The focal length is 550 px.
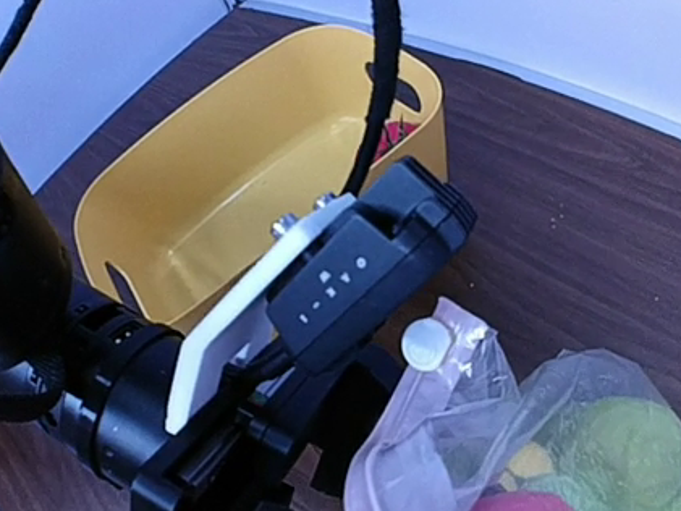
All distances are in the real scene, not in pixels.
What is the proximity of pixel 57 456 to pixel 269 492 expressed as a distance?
16.70 inches

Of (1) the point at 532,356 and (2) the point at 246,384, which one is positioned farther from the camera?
(1) the point at 532,356

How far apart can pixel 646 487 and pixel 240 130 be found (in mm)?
467

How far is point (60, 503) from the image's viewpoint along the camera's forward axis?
435mm

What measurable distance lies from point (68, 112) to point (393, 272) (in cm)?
83.2

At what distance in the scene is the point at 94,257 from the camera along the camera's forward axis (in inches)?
17.31

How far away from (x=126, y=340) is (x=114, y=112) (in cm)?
69.9

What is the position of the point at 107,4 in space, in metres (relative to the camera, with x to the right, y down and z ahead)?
(-0.367, -0.388, 0.742)

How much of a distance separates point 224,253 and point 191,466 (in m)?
0.406

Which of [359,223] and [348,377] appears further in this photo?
[348,377]

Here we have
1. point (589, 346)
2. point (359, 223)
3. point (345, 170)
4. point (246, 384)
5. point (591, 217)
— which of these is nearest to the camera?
point (359, 223)

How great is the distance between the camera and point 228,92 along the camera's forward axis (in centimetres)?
50.6

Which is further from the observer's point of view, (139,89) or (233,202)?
(139,89)

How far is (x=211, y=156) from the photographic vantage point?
53.2 cm

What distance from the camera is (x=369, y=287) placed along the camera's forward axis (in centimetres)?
11.6

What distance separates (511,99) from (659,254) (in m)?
0.227

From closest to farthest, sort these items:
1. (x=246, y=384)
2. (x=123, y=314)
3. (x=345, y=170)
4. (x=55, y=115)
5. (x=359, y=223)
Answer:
1. (x=359, y=223)
2. (x=246, y=384)
3. (x=123, y=314)
4. (x=345, y=170)
5. (x=55, y=115)

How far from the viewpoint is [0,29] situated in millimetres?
635

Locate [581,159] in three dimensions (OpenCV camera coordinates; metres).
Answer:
(0.220, -0.089, 0.466)

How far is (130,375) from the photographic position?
0.159 m

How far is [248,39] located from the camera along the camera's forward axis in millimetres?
757

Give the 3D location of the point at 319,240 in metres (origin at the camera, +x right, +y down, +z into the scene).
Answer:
(-0.005, -0.003, 0.122)

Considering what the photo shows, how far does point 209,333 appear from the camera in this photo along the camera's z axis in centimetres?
13.5
